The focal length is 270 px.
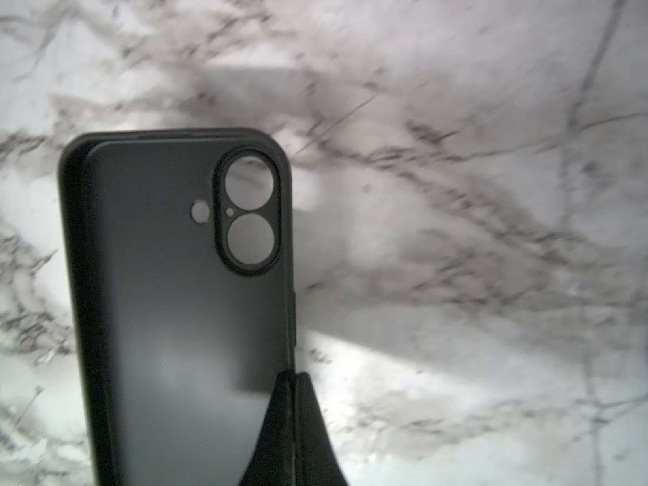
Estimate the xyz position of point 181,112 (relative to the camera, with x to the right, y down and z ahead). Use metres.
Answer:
(-0.062, -0.053, 0.109)

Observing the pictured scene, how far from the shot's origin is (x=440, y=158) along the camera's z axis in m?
0.103

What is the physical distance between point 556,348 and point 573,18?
4.07 inches

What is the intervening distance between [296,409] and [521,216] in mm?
96

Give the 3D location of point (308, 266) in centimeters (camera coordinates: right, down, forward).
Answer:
(-0.7, 0.9, 11.3)

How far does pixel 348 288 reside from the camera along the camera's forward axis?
113 mm

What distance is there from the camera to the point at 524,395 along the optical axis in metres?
0.112

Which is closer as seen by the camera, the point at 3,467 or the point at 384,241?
the point at 384,241

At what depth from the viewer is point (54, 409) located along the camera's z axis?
0.137 metres

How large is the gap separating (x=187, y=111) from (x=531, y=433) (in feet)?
0.592

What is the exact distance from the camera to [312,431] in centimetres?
6.8

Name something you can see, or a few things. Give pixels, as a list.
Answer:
- black phone case (169, 295)

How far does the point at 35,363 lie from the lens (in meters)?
0.135

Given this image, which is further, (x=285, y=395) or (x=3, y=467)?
(x=3, y=467)

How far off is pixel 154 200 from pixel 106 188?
0.066 ft

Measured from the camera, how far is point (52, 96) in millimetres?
114

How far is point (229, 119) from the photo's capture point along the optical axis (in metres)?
0.108

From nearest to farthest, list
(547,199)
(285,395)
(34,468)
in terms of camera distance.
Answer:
(285,395)
(547,199)
(34,468)
